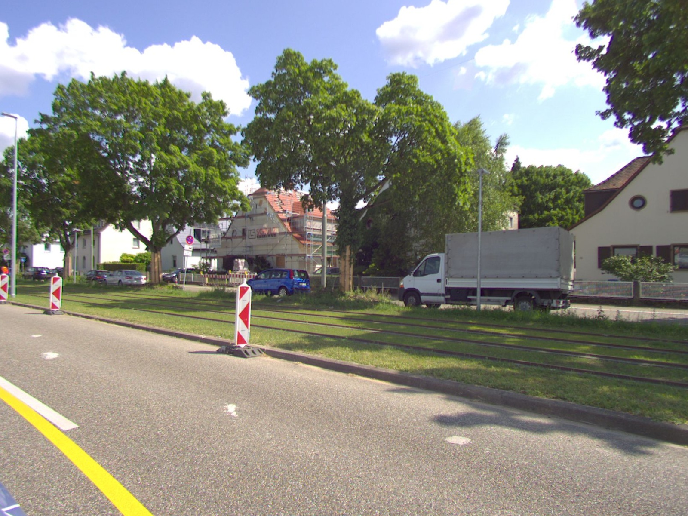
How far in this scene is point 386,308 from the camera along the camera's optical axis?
601 inches

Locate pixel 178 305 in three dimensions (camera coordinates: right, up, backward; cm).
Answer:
(-684, -193, -1725)

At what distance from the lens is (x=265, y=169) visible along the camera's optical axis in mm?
20124

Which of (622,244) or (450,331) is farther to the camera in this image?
(622,244)

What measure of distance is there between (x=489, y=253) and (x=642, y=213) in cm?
1447

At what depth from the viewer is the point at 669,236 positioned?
76.6ft

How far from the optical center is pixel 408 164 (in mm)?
15946

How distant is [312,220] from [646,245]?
77.9ft

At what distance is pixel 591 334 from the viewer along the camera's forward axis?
10472 millimetres

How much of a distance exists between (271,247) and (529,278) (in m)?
30.5

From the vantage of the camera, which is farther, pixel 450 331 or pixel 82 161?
pixel 82 161

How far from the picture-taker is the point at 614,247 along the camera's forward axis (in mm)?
24848

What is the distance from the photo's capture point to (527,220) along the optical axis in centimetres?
4101

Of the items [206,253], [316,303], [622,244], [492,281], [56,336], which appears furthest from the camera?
[206,253]

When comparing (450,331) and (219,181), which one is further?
(219,181)

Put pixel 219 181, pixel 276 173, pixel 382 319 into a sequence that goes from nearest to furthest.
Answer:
pixel 382 319, pixel 276 173, pixel 219 181

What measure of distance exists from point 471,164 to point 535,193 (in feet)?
91.0

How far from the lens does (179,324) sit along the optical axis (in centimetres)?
1091

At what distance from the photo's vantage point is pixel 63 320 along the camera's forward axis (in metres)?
11.7

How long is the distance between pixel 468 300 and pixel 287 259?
1056 inches

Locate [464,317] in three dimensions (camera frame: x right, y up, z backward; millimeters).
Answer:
(3645, -1769, -13336)

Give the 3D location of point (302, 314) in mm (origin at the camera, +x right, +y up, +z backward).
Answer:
(-1395, -1806, -14000)

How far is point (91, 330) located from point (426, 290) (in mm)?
11163
